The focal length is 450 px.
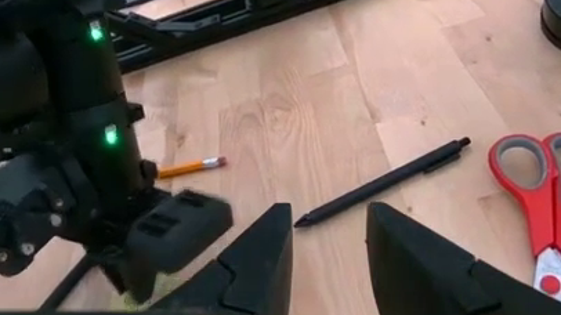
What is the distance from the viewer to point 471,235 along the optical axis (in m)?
0.29

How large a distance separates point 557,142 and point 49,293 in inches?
15.89

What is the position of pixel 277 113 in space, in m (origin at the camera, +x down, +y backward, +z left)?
(-0.042, -0.426, 0.003)

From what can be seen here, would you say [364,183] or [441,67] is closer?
[364,183]

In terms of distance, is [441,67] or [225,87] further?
[225,87]

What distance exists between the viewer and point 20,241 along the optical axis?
225 millimetres

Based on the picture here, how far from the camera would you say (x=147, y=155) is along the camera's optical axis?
44.2 cm

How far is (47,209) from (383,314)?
7.95 inches

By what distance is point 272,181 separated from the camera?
1.223 ft

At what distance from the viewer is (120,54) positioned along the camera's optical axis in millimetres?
554

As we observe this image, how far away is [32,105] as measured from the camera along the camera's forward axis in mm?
210

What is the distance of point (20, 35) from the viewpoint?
0.20m

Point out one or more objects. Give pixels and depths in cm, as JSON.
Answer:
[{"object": "red-handled scissors", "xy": [558, 205], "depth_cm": 27.7}]

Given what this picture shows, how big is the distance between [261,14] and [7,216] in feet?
1.24

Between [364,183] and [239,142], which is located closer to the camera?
[364,183]

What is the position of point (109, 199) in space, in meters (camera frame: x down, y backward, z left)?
(0.025, -0.264, 0.100)

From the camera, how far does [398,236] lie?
0.08 metres

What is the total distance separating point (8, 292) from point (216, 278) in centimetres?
39.2
